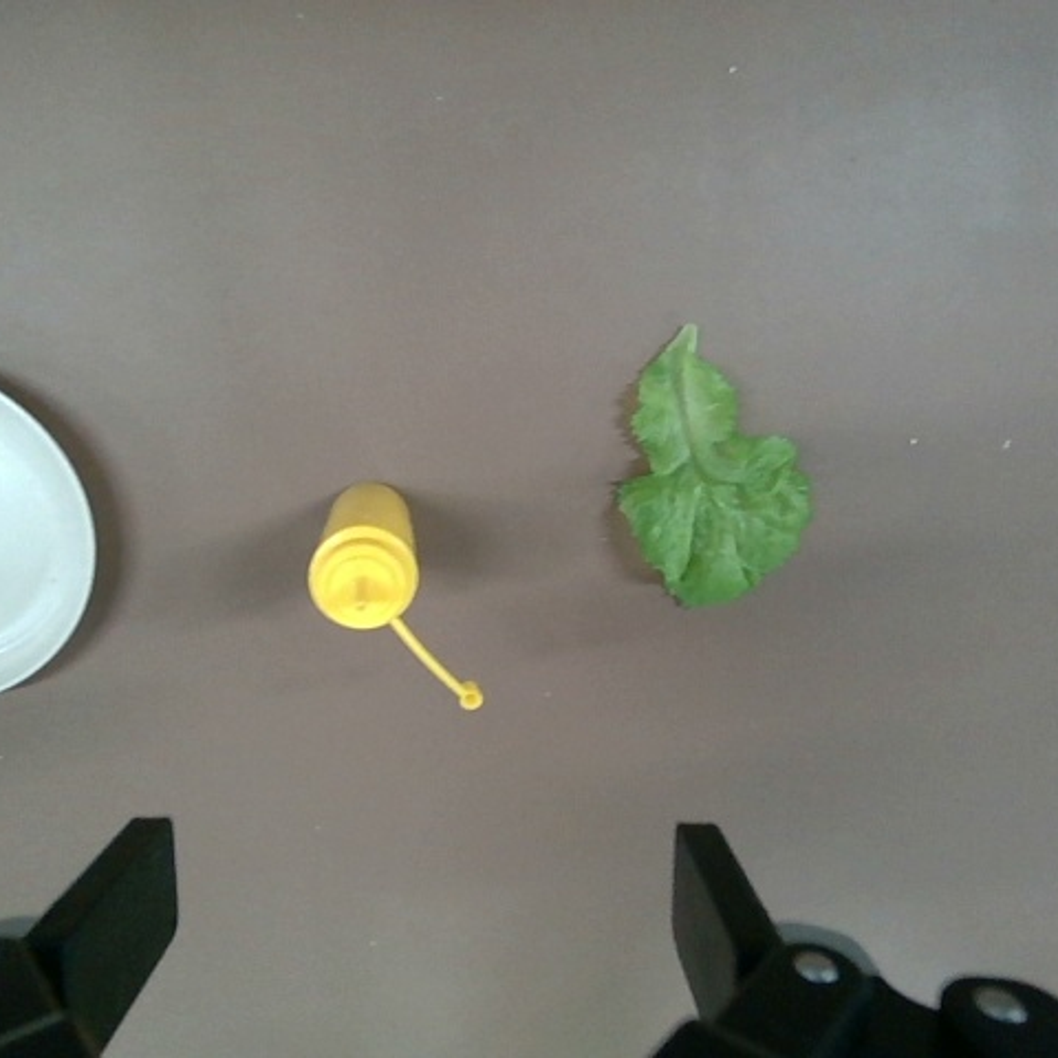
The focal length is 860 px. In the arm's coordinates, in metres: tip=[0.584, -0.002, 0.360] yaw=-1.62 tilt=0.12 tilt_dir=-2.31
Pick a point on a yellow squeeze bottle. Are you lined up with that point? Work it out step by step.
Yellow squeeze bottle: pixel (362, 578)
Where the gripper would land: (411, 573)
Offset right in the image ≈ -0.022 m
Offset up in the image ≈ 0.000 m
Image right, in the arm's axes = (cos(yaw), sin(yaw)) = (cos(-1.62), sin(-1.62)) = (-0.049, -0.999)
Image up, in the arm's axes = (-sin(yaw), cos(yaw)) = (0.999, -0.049)
Move = offset right × image right + offset up × image up = -0.022 × (-0.049, -0.999) + 0.000 × (0.999, -0.049) = (0.001, 0.022) m
Target = tip + move = (0.584, -0.002) + (0.001, 0.022) = (0.585, 0.020) m
Length of the move = √(0.001² + 0.022²) = 0.022 m
Lined up (within 0.02 m)? 0.022 ≥ 0.02, so no
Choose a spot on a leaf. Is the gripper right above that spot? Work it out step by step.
Leaf: pixel (719, 508)
Where the gripper would land: (411, 573)
Offset right in the image ≈ 0.189 m
Offset up in the image ≈ 0.002 m
Image right, in the arm's axes = (cos(yaw), sin(yaw)) = (cos(-1.62), sin(-1.62)) = (-0.049, -0.999)
Image up, in the arm's axes = (-sin(yaw), cos(yaw)) = (0.999, -0.049)
Move = offset right × image right + offset up × image up = 0.189 × (-0.049, -0.999) + 0.002 × (0.999, -0.049) = (-0.007, -0.189) m
Target = tip + move = (0.584, -0.002) + (-0.007, -0.189) = (0.577, -0.191) m
Length of the move = √((-0.007)² + (-0.189)²) = 0.189 m
Lined up (within 0.02 m)? 0.189 ≥ 0.02, so no
